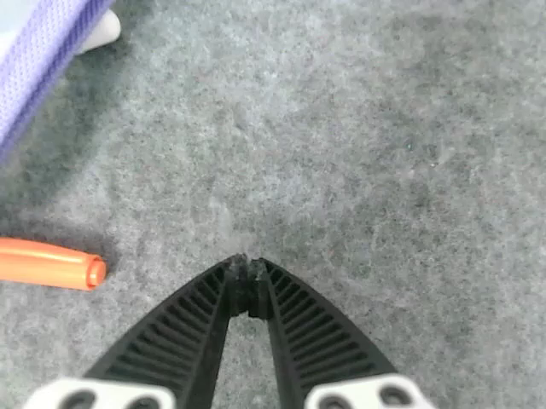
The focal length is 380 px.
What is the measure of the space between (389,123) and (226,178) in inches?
2.43

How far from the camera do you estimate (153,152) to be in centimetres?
13.7

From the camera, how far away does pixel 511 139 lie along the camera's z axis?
13.9 cm

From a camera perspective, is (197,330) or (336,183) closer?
(197,330)

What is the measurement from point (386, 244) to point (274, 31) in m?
0.088

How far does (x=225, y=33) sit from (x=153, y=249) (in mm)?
82

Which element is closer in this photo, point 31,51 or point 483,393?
point 31,51

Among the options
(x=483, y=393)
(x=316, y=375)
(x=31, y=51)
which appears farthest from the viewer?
(x=483, y=393)

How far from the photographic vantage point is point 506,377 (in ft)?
0.428

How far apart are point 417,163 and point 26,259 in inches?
5.31

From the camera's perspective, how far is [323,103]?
0.457 feet

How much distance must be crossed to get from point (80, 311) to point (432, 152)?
0.441 feet

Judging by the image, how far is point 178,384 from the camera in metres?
0.078

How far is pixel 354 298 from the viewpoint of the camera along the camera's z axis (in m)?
0.133

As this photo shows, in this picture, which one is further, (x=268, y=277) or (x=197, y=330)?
(x=268, y=277)

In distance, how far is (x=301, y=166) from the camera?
13.7 centimetres

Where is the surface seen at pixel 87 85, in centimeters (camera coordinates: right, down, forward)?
(-7.0, -4.3, 13.9)

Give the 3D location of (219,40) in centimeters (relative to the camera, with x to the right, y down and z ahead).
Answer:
(-2.3, -6.0, 14.1)

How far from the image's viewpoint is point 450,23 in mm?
143

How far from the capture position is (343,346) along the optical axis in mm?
89

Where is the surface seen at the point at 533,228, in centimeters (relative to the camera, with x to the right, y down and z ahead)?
(8.9, 0.8, 13.6)

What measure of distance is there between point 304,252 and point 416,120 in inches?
2.46

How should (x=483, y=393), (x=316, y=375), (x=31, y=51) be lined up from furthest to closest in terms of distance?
(x=483, y=393), (x=31, y=51), (x=316, y=375)
